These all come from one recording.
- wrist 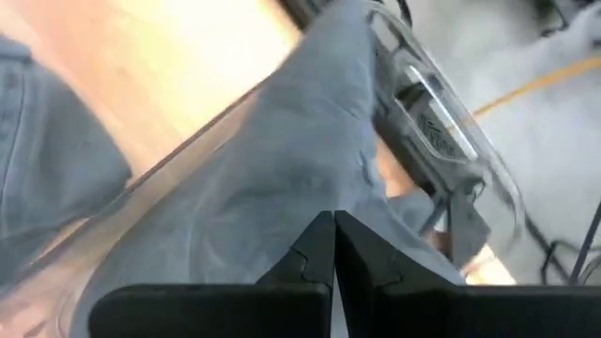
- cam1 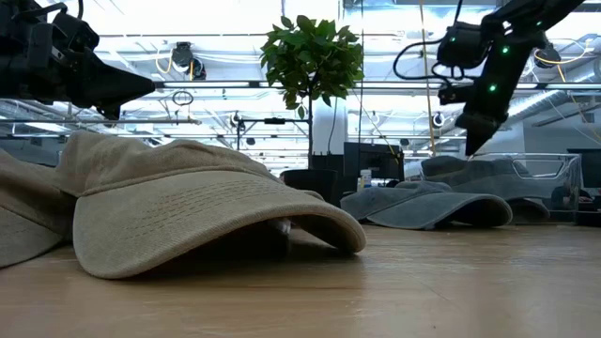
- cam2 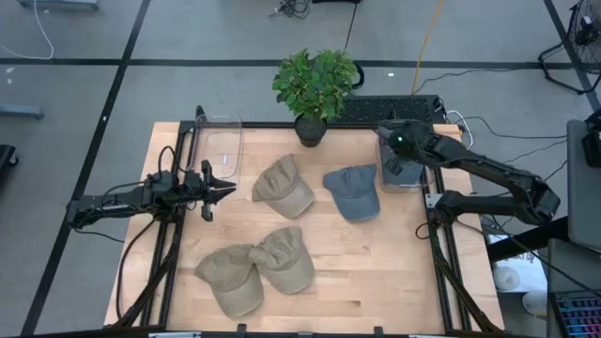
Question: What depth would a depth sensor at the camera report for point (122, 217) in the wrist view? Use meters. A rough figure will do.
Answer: 0.19 m.

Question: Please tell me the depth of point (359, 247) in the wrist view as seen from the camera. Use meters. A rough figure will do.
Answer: 0.08 m.

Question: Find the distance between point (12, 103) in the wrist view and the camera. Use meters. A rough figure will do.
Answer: 0.13 m.

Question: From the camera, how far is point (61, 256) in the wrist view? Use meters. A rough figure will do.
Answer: 0.17 m.

